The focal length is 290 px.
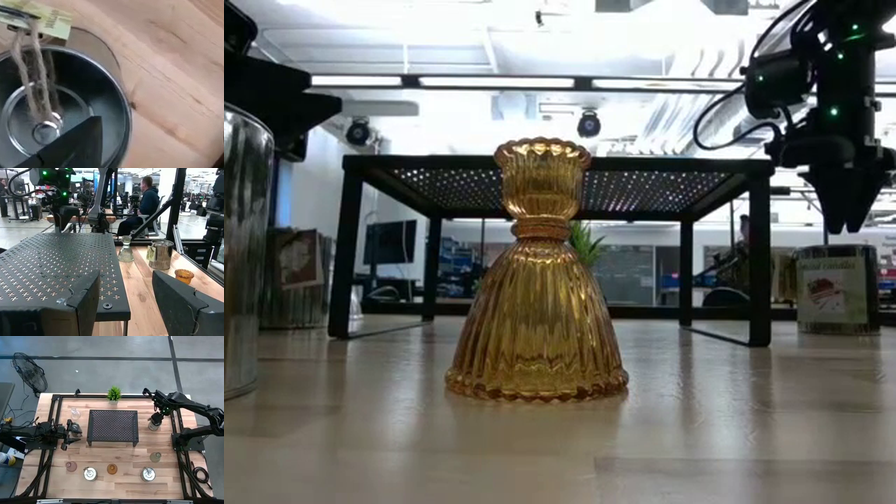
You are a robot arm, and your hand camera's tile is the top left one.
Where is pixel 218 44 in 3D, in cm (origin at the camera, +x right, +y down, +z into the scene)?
(8.3, -3.0, 21.7)

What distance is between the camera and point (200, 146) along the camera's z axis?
23.8 cm

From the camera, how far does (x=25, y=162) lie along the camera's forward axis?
0.071m

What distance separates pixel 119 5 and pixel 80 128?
0.433 ft

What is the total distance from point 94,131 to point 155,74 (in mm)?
136

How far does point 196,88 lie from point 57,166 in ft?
0.578

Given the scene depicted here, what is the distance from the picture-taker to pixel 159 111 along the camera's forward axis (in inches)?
9.01

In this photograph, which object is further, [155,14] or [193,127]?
[193,127]

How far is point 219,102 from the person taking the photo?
0.751 feet

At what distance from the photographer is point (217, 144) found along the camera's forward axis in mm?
238

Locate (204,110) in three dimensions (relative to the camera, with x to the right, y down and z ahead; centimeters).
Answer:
(7.5, 2.2, 23.0)

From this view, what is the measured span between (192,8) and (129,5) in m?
0.047

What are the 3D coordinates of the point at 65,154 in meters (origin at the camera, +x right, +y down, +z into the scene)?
(-0.011, 0.018, 0.075)

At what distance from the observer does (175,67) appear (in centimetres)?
22.0

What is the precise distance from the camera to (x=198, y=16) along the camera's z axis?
0.211m

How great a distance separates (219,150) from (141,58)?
105 mm

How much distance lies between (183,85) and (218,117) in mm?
41

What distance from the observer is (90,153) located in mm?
88

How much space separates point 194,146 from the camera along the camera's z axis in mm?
238
